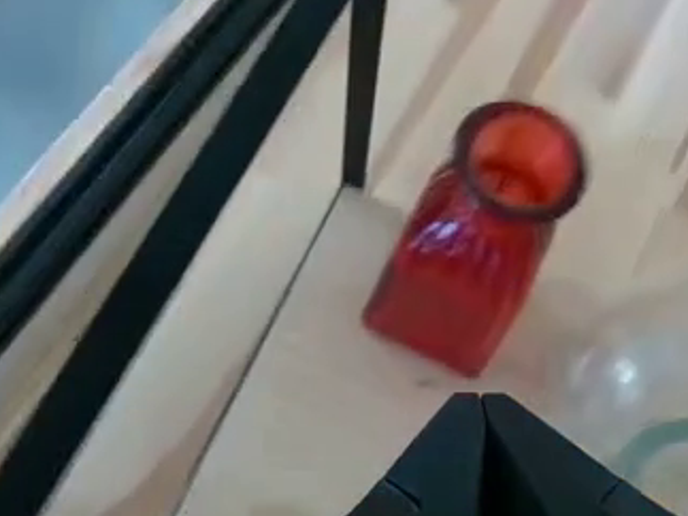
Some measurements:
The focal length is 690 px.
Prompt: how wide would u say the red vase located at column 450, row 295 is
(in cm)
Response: roughly 4.3 centimetres

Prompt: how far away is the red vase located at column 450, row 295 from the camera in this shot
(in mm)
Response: I'd estimate 227 millimetres.

